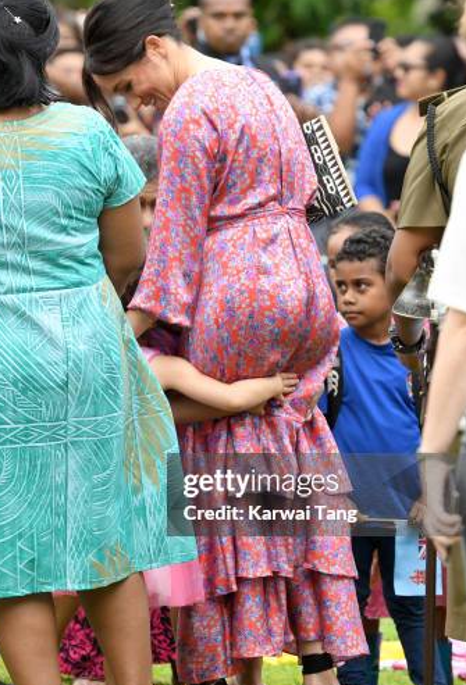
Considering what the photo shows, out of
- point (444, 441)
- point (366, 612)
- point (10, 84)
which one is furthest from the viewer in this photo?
point (366, 612)

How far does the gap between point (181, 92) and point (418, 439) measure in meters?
2.46

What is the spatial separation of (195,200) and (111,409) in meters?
0.82

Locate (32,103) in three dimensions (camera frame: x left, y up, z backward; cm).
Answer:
(52, 62, -914)

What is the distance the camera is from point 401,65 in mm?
20475

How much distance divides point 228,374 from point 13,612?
1.21 metres

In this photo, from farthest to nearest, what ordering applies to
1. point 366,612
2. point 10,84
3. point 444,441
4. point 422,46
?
point 422,46 → point 366,612 → point 10,84 → point 444,441

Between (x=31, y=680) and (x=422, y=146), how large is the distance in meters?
1.69

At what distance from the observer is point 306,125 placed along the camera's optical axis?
10838 millimetres

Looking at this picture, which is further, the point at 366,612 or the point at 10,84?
the point at 366,612

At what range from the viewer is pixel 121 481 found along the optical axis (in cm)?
930

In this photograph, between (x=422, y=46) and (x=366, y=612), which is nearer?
(x=366, y=612)

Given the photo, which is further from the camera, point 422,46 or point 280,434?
point 422,46

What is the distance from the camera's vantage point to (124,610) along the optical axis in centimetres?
937

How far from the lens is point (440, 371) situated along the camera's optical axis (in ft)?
22.4

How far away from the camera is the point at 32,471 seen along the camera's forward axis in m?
9.02

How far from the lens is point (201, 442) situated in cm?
1016

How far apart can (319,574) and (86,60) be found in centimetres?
161

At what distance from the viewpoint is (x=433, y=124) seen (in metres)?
8.98

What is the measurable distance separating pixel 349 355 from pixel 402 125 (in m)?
5.62

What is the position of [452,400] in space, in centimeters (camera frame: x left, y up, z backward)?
(-42, -11, -680)

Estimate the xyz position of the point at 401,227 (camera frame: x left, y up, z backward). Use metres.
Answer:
(-0.44, 0.30, -9.22)

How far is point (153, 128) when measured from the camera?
62.1 feet
